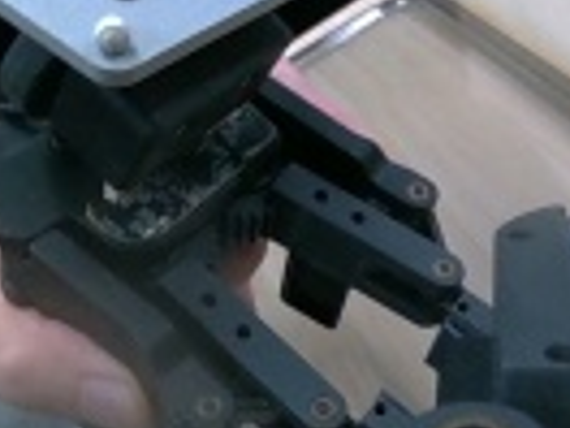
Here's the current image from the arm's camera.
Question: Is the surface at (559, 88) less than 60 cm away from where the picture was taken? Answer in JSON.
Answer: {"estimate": true}

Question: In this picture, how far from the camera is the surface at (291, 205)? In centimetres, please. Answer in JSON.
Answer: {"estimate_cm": 22.1}

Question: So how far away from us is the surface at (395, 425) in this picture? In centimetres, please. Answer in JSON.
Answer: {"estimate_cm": 19.0}

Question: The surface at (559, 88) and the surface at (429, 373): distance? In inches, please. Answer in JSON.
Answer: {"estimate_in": 5.5}

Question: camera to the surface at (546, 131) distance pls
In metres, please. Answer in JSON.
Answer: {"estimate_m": 0.351}

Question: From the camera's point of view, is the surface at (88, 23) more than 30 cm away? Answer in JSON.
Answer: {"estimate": false}

